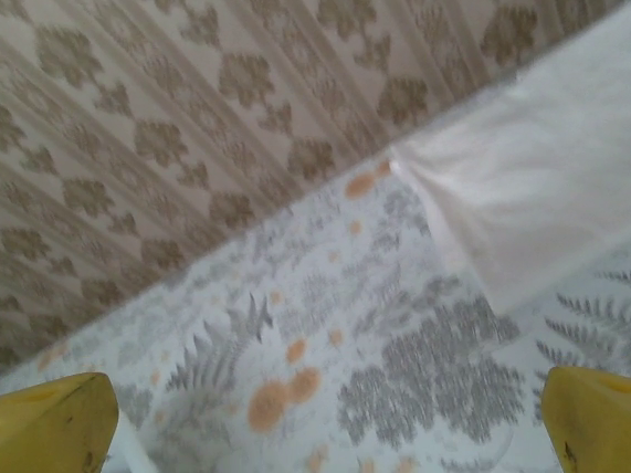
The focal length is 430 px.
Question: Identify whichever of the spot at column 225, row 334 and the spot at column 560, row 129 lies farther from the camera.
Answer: The spot at column 225, row 334, by depth.

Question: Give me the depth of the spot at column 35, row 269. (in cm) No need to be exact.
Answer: 68 cm, roughly.

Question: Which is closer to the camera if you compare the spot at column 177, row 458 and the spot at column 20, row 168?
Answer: The spot at column 177, row 458, it seems.

